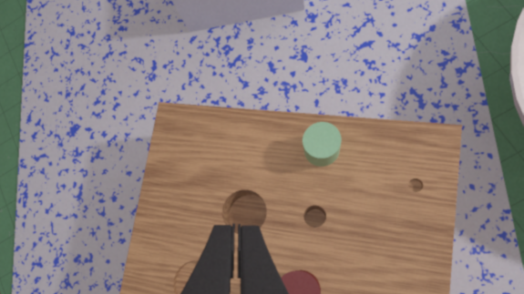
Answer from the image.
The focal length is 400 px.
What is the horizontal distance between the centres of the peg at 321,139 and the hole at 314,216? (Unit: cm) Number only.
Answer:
3.8
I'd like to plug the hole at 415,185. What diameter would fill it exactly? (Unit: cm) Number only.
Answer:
0.7
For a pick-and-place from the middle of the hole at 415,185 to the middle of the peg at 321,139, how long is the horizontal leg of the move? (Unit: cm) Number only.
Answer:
5.2
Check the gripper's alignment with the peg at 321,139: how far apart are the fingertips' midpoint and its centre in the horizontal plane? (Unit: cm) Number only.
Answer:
6.3
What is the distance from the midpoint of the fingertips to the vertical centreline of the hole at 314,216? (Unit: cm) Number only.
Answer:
3.0
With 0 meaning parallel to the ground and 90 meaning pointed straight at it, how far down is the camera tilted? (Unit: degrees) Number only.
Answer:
71
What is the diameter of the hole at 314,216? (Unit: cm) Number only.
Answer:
1.2
